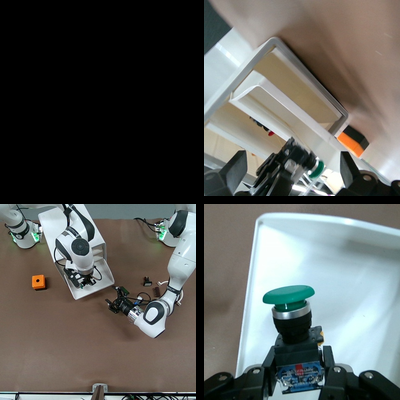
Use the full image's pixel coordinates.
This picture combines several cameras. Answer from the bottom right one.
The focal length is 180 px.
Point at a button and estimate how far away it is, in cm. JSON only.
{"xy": [289, 295], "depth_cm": 12.7}
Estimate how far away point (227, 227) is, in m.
0.257
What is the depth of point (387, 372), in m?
0.231
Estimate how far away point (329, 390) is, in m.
0.089
